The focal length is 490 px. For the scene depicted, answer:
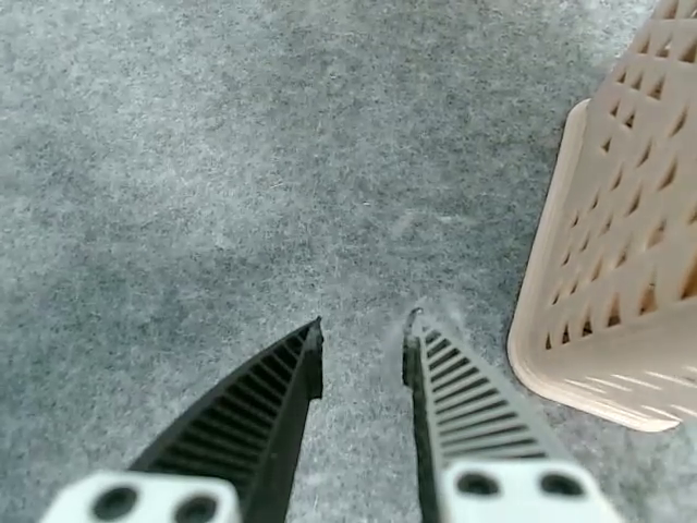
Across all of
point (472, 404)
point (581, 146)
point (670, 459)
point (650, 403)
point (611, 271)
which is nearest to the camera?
point (472, 404)

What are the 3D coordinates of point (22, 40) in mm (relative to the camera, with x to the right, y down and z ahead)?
(-165, -111, 248)

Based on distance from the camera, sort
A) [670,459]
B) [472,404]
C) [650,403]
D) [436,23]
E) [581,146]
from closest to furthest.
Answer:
[472,404], [650,403], [670,459], [581,146], [436,23]

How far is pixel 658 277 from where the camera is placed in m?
0.11

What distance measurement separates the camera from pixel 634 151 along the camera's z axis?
0.15m

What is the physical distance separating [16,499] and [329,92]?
8.38 inches

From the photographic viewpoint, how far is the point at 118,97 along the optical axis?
0.24 m

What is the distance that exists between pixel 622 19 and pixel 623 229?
0.17 m

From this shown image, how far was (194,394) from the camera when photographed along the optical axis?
0.640 feet

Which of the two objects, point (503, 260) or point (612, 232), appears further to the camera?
point (503, 260)

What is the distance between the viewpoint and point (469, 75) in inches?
9.35

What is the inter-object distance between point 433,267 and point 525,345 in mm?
48

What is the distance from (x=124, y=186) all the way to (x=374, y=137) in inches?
4.55

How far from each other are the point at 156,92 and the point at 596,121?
0.20 meters

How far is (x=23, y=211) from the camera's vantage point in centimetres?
22.0

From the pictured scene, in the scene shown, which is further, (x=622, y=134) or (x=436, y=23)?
(x=436, y=23)

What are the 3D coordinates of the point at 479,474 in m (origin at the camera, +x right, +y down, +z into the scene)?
(0.020, 0.032, 0.075)

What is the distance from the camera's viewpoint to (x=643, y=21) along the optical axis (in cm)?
24.6

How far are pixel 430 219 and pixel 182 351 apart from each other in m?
0.12

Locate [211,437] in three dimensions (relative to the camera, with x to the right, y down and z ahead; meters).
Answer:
(-0.024, 0.032, 0.089)

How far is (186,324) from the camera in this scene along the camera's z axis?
0.20 meters

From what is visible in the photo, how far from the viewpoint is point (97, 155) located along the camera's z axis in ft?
0.75
